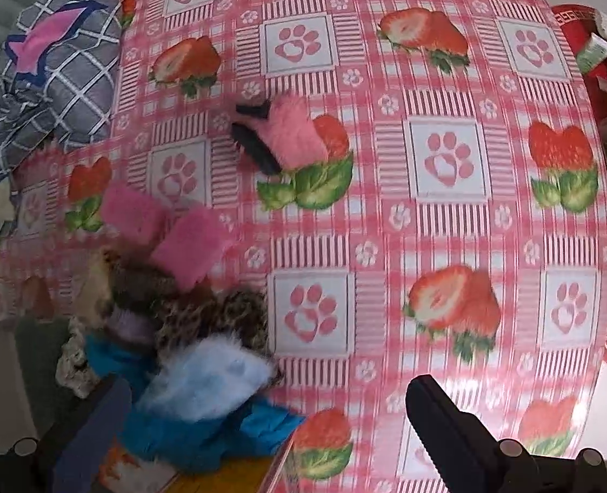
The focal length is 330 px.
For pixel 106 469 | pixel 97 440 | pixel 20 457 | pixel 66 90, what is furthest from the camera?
pixel 66 90

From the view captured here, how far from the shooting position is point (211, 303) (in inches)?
10.82

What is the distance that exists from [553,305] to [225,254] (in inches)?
12.02

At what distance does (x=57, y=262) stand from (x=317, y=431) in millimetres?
357

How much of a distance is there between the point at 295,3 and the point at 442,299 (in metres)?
0.321

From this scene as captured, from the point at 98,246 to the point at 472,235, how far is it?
37.0cm

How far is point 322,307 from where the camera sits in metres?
0.274

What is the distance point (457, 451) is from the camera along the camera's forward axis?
0.230ft

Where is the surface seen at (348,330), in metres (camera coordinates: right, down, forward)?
(0.039, 0.069, 0.269)

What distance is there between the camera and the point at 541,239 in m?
0.241

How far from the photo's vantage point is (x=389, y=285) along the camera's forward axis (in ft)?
0.870

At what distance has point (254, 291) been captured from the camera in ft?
0.922

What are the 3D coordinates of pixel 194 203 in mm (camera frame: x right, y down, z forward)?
(-99, -41, 295)

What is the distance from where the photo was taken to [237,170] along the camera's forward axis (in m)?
0.288

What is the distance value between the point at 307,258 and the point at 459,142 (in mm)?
169

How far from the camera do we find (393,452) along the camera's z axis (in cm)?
25.8

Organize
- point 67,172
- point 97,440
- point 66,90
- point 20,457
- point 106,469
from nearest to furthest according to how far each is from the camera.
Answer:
point 20,457
point 97,440
point 106,469
point 66,90
point 67,172

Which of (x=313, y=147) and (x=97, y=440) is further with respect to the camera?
(x=313, y=147)

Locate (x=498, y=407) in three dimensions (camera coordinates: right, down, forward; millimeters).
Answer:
(185, 140, 242)

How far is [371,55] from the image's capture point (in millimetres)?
271

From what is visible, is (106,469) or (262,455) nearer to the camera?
(262,455)

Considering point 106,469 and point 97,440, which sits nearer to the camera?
point 97,440

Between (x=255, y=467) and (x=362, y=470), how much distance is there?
120 millimetres
